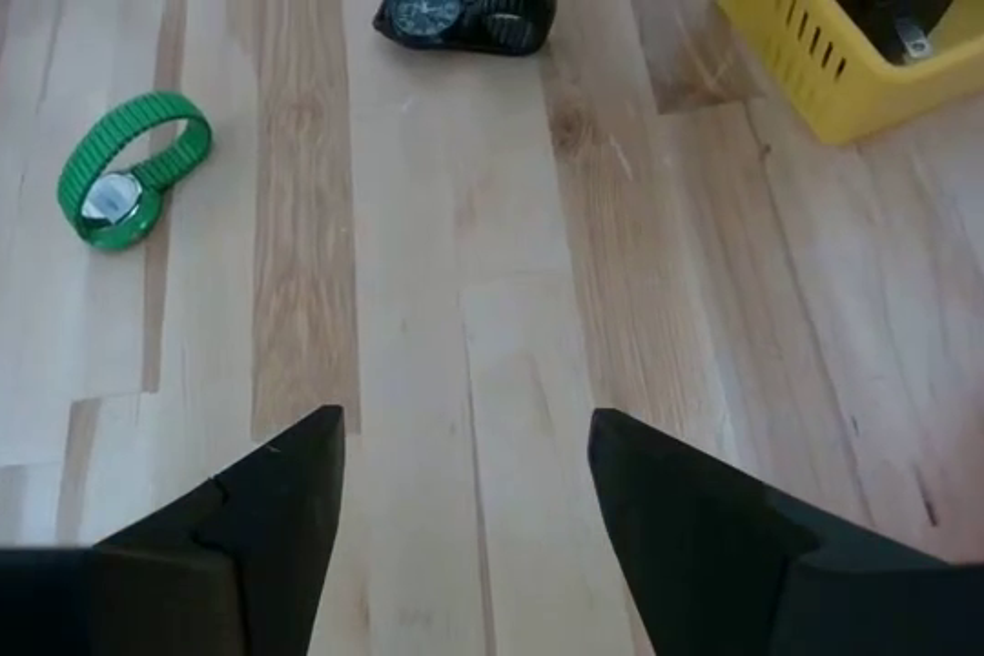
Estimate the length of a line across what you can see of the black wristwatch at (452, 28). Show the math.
Actual size ~ 7.8 cm
Endpoints: (376, 28), (549, 28)
Size in pixels = 549 - 376 = 173 px
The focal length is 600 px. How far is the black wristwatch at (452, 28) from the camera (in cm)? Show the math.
Depth = focal length * actual size / size in pixels = 600 * 7.8 / 173 = 27.1 cm
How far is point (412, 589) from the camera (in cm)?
20.8
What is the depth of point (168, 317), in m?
0.264
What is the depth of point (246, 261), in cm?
26.4
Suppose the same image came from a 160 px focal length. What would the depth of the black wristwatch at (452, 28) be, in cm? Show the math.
Depth = focal length * actual size / size in pixels = 160 * 7.8 / 173 = 7.2 cm
